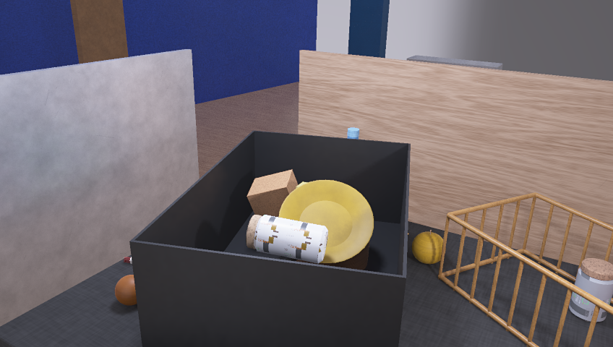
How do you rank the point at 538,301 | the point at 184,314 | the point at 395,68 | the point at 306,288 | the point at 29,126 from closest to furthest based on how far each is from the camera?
the point at 306,288 → the point at 184,314 → the point at 538,301 → the point at 29,126 → the point at 395,68

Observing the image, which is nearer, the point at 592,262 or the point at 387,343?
the point at 387,343

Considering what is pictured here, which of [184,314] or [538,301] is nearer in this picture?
[184,314]

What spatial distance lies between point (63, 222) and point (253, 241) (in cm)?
64.2

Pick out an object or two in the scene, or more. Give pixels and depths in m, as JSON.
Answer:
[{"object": "plate", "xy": [333, 214], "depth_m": 0.974}, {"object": "ball", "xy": [126, 290], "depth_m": 0.905}, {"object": "box", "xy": [271, 192], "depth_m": 1.059}, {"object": "jar", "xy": [287, 238], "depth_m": 0.854}]

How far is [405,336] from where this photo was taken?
2.859 ft

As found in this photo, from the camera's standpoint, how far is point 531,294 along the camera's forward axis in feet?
3.279

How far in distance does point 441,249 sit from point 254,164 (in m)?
0.520

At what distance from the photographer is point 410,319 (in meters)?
0.915

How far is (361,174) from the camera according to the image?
49.08 inches

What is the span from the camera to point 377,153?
1.219 m

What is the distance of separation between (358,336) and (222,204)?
0.490m

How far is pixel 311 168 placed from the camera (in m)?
1.269

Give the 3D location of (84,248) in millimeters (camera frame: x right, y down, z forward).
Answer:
(-595, 200, 1317)

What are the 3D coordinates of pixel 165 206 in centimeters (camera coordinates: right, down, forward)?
(-44.6, 10.4, 155.1)

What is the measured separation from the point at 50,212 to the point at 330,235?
724 mm

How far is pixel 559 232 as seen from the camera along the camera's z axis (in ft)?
4.370

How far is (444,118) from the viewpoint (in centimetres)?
139.7
